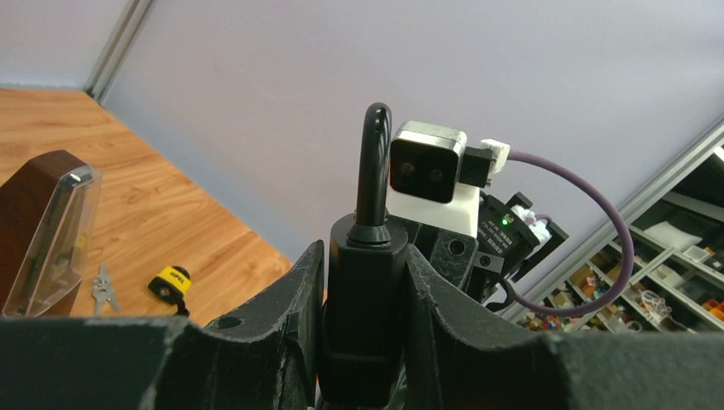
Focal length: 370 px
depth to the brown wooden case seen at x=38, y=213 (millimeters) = 285
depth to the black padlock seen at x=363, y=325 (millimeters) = 114
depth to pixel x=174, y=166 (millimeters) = 844
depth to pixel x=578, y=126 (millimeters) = 712
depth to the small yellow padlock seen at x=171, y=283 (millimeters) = 496
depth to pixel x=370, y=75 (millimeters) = 738
